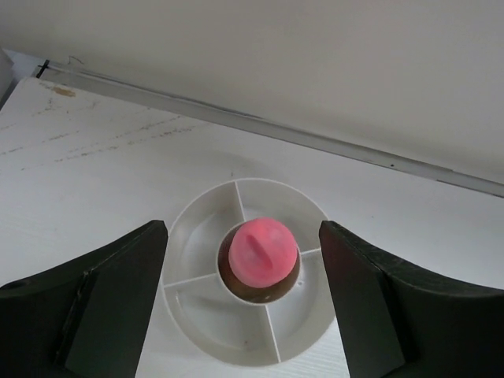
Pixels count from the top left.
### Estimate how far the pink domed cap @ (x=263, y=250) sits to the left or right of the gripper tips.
12 mm right, more or less.

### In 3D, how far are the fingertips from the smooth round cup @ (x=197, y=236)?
Distance is 203 mm.

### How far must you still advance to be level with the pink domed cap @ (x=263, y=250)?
Estimated 12 mm.

